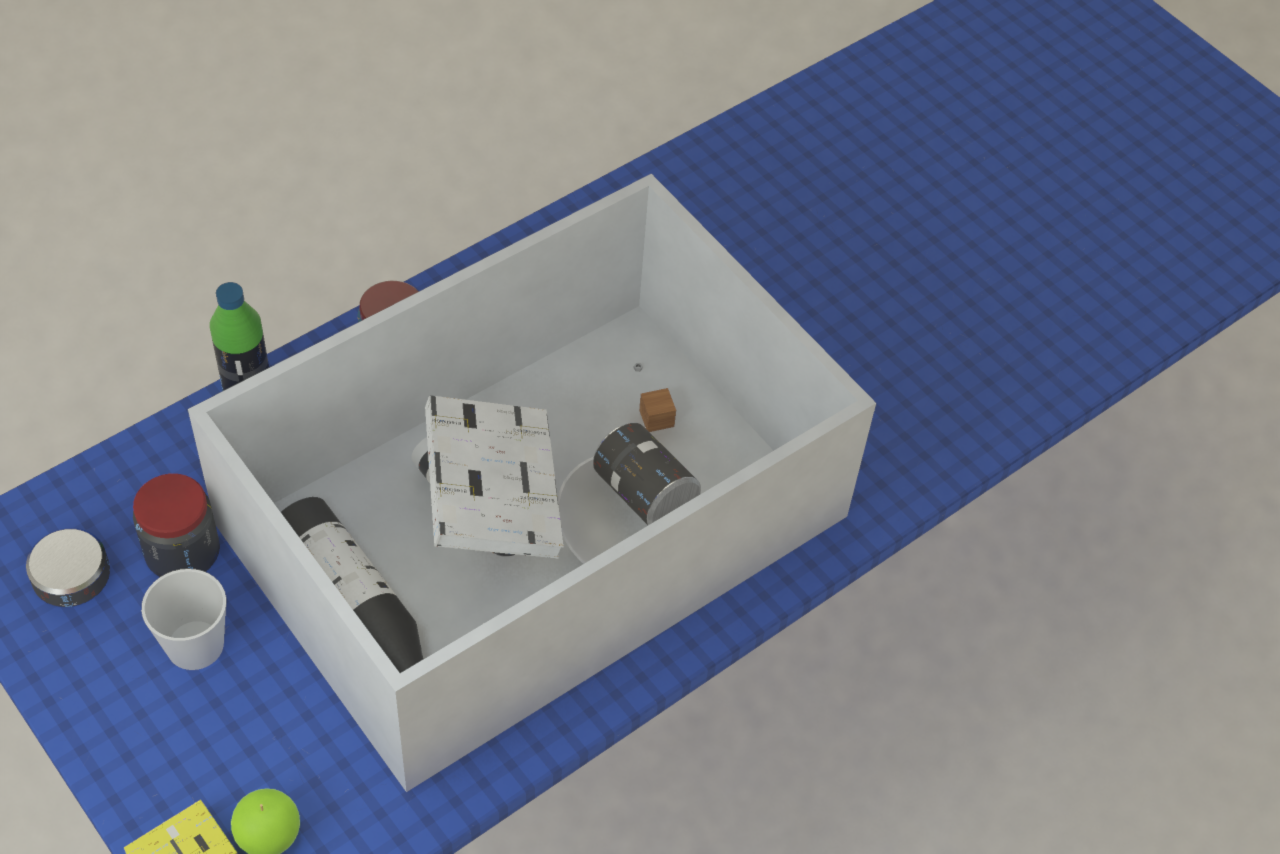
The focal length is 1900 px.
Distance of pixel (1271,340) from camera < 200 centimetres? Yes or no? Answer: No.
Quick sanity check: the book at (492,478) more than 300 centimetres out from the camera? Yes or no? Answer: No.
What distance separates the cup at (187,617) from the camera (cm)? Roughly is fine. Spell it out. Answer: Two hundred six centimetres.
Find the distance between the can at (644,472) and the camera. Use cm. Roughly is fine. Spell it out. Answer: Two hundred seven centimetres.
